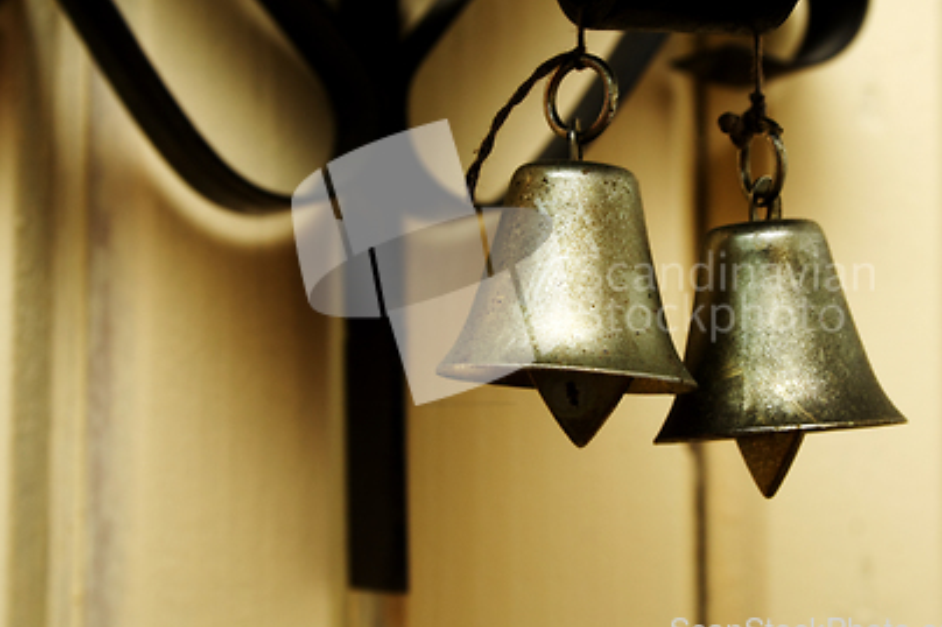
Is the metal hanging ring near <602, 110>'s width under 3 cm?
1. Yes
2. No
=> 1.
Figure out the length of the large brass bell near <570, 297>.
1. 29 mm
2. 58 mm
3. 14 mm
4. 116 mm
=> 2.
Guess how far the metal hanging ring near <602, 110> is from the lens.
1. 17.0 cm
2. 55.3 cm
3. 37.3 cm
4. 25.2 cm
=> 4.
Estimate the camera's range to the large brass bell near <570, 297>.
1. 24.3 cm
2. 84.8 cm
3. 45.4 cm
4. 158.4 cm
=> 1.
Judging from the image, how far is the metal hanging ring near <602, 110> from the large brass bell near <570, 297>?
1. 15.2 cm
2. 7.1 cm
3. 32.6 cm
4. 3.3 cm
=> 4.
